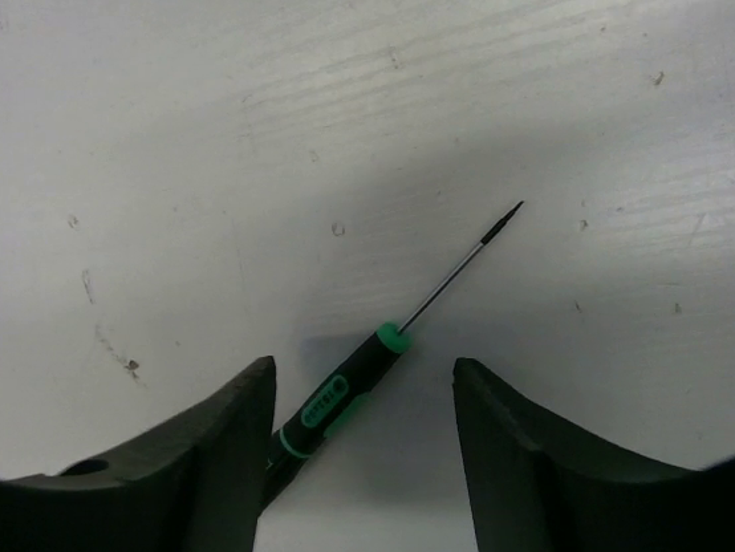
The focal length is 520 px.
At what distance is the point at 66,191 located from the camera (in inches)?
6.75

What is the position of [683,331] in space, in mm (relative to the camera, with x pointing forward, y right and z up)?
(132, 82, -14)

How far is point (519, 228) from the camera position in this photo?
0.449 feet

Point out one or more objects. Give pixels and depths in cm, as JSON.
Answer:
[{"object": "bench", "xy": [138, 106], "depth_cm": 15.7}, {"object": "precision screwdriver", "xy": [337, 388], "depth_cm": 15.2}]

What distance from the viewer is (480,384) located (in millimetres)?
121

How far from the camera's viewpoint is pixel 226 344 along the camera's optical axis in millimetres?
171

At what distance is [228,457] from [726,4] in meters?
0.141

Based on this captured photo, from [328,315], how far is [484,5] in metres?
0.092

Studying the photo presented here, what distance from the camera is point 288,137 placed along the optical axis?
0.147 m

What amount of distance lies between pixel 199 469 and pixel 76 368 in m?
0.136

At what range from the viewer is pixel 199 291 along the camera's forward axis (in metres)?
0.168

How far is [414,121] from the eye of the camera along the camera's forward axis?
13.7 cm

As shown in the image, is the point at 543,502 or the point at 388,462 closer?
the point at 543,502

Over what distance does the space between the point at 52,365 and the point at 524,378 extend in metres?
0.170

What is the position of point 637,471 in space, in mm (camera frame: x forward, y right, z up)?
(70, 37, -27)

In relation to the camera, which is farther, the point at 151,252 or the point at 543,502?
the point at 151,252

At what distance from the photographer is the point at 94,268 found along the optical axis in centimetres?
17.7

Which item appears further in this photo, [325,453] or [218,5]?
[325,453]
